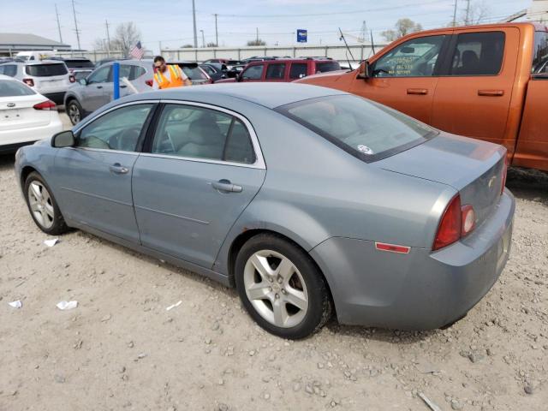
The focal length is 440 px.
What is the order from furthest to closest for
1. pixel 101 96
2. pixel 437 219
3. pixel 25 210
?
pixel 101 96
pixel 25 210
pixel 437 219

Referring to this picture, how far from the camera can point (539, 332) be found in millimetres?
2771

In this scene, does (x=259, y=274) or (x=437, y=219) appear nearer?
(x=437, y=219)

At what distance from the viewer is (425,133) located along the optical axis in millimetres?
3139

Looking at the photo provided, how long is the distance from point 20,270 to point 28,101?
4317 mm

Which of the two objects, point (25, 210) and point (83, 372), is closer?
point (83, 372)

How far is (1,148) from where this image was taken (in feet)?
22.2

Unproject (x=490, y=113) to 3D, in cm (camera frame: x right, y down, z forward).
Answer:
(239, -102, 489)

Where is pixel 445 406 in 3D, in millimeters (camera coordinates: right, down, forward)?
(869, 1017, 2240)

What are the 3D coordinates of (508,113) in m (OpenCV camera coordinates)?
(2.53, -0.99, 4.78)

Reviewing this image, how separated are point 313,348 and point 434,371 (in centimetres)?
69

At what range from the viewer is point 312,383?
2432 mm

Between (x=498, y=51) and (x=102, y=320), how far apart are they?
4.88m

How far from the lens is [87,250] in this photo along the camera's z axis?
163 inches

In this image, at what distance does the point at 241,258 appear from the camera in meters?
2.79

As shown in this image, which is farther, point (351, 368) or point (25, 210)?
point (25, 210)

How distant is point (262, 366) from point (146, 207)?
1.43 metres

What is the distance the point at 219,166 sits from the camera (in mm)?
2834

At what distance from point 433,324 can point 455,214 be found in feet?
1.94

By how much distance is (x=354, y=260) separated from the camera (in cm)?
232

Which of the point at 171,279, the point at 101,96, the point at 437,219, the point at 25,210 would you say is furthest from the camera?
the point at 101,96

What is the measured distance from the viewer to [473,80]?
16.6ft

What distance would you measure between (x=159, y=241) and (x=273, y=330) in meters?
1.12
